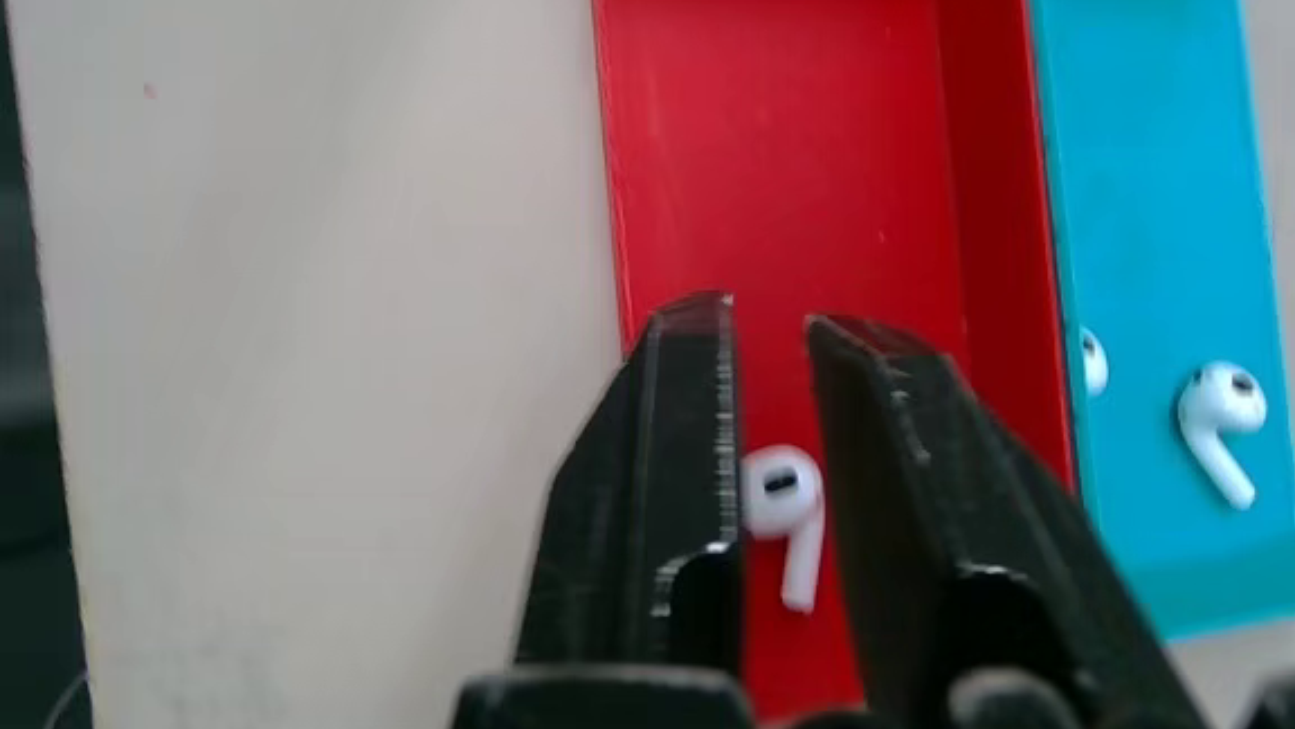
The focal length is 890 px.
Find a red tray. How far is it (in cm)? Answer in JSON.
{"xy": [812, 32], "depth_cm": 17.4}
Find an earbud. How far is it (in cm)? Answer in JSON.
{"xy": [1221, 401], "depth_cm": 17.4}
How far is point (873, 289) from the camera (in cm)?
17.3
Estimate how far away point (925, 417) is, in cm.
7.2
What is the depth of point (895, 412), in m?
0.073
